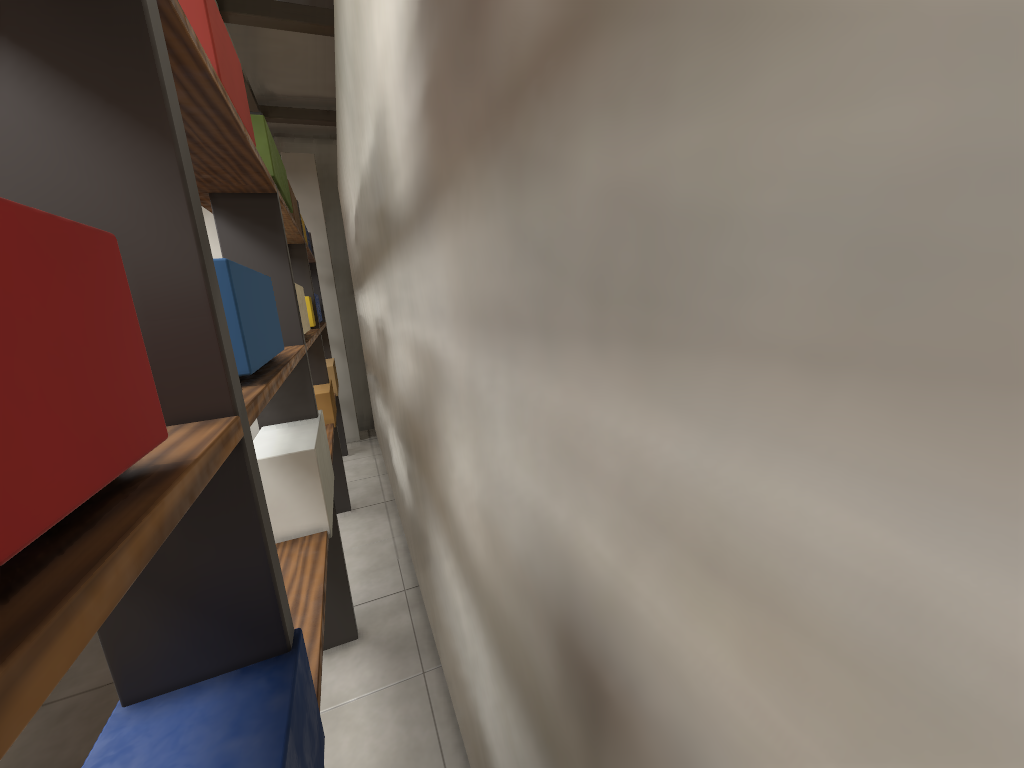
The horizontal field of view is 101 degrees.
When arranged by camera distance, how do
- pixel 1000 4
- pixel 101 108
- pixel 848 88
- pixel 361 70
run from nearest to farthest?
pixel 1000 4 → pixel 848 88 → pixel 101 108 → pixel 361 70

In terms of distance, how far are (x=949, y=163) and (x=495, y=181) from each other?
1.160ft

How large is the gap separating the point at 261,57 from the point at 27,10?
10.465 feet

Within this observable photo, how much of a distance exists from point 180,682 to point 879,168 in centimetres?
85.0

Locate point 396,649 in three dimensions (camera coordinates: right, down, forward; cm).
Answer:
(-48.0, 110.3, 174.4)

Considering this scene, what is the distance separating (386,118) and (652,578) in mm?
1051

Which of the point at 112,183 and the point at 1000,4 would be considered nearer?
the point at 1000,4

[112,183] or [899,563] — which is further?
[112,183]

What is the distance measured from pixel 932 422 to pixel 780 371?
0.049m

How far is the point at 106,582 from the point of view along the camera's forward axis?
0.758 ft

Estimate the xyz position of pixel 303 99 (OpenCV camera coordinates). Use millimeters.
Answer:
(-1675, -2286, 3373)

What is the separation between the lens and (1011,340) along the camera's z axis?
10.8 cm

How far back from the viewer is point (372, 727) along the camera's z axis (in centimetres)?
143.1

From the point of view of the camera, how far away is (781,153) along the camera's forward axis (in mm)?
154

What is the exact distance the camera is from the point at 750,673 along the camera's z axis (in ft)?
0.672

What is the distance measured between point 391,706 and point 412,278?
1512mm

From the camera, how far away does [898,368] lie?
0.430ft

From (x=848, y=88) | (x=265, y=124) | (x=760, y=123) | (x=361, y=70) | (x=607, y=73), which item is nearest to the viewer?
(x=848, y=88)

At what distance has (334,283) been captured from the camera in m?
4.107

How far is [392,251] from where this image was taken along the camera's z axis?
3.864 feet

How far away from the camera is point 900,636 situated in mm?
142

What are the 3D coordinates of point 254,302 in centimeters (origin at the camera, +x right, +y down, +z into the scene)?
(-52.8, -16.7, 86.2)
